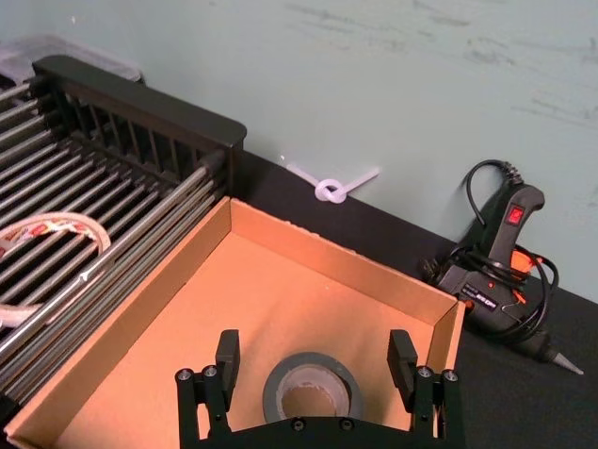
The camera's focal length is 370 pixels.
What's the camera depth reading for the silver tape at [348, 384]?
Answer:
223 mm
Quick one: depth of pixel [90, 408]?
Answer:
225 mm
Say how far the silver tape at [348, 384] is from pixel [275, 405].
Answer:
46 mm
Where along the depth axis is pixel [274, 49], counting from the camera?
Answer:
314 mm
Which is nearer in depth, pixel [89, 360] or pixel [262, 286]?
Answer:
pixel [89, 360]
